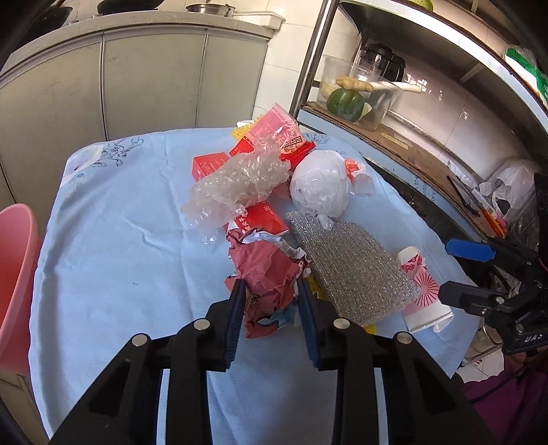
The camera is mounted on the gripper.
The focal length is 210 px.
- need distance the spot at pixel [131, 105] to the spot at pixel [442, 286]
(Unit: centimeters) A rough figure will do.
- That's roughly 84 cm.
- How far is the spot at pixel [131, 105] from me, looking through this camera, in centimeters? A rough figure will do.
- About 49 cm from the camera.
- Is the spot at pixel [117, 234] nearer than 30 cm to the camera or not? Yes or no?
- yes
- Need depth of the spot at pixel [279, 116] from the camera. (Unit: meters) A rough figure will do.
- I'd estimate 0.23 m.
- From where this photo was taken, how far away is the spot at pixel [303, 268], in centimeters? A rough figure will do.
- 14 cm or so.
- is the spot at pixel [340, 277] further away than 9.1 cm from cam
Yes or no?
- yes
